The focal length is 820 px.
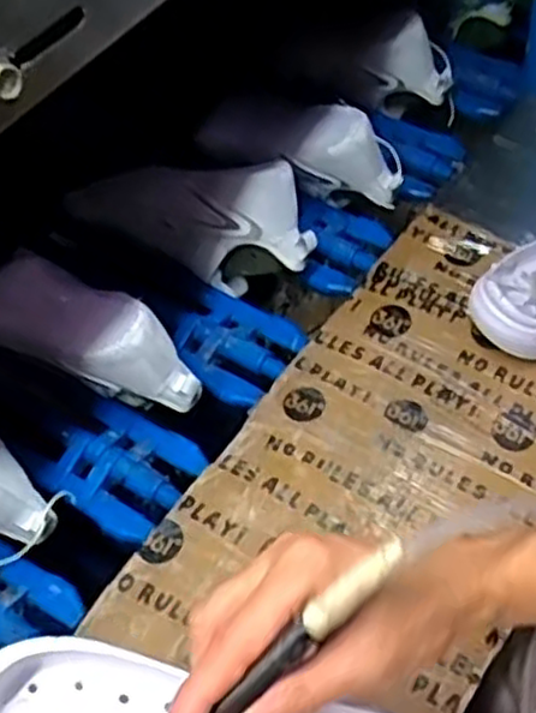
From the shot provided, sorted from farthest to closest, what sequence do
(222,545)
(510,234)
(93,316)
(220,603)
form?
(510,234)
(93,316)
(222,545)
(220,603)

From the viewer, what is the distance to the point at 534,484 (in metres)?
0.579

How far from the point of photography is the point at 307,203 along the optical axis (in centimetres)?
82.6

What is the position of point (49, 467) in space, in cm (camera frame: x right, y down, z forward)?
(-17.7, 9.3, 70.5)

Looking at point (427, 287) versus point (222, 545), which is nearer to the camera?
point (222, 545)

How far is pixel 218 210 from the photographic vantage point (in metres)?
0.716

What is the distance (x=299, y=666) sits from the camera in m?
0.330

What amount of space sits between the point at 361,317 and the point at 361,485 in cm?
15.6

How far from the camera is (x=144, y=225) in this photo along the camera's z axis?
778 millimetres

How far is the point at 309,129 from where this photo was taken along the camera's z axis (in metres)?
0.769

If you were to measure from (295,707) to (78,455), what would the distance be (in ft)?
1.305

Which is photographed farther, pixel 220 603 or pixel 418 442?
pixel 418 442

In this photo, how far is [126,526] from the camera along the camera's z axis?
65.0cm

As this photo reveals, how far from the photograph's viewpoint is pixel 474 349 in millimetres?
646

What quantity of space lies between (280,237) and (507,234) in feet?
0.660

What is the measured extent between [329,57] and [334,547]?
64.6 cm

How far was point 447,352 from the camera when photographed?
0.650m

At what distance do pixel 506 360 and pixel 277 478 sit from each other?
203 mm

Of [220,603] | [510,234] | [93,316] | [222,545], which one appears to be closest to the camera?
[220,603]

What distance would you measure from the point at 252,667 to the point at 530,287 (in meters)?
0.423

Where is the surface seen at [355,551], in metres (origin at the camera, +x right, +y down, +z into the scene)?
(0.038, 0.084, 0.348)

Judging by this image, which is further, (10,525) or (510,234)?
(510,234)

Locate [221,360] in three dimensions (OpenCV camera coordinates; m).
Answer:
(-0.037, 0.005, 0.721)
